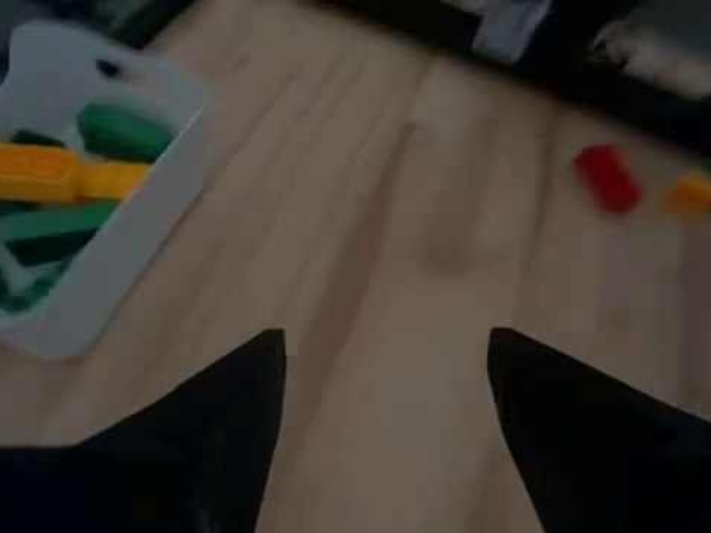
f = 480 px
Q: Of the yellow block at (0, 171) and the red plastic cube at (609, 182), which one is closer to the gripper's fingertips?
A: yellow block
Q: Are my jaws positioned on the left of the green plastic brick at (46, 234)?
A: no
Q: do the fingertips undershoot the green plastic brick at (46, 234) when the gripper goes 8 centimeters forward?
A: yes
